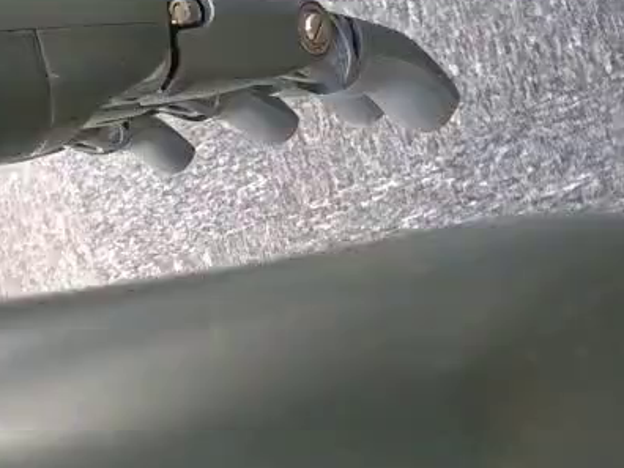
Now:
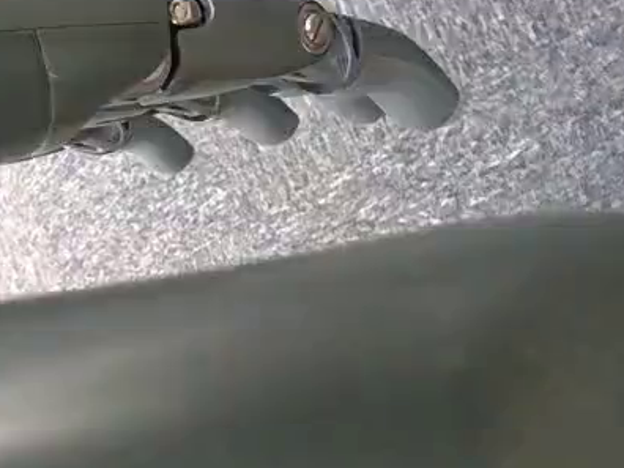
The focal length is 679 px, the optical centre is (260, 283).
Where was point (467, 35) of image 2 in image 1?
[539, 56]
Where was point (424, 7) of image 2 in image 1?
[497, 20]
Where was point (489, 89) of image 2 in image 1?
[555, 116]
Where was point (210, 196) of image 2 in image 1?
[250, 181]
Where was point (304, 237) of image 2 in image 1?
[343, 236]
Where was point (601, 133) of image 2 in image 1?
out of view
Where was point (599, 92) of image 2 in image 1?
out of view
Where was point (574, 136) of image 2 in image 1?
out of view
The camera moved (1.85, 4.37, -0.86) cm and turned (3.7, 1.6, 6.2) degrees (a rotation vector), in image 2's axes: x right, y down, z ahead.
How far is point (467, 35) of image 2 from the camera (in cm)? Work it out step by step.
In image 1: (539, 56)
Lens distortion: small
With the camera's turn undone = (539, 56) rotated by (-3.7, -1.6, -6.2) degrees = (489, 79)
Parallax in y = 79 - 35 = 44 px
Pixels from centre = 79 - 283 = -204 px
Depth = (focal length * move down - pixels from centre * move ahead) / parallax = (679 * 4.37 - (-204) * (-0.86)) / 44 = (2967.23 - 175.44) / 44 = 2791.79 / 44 = 63.4 cm
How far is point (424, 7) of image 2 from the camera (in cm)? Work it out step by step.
In image 1: (497, 20)
Lens distortion: small
With the camera's turn undone = (497, 20) rotated by (-3.7, -1.6, -6.2) degrees = (444, 49)
Parallax in y = 49 - 7 = 42 px
Pixels from centre = 49 - 283 = -234 px
Depth = (focal length * move down - pixels from centre * move ahead) / parallax = (679 * 4.37 - (-234) * (-0.86)) / 42 = (2967.23 - 201.24) / 42 = 2765.99 / 42 = 65.9 cm
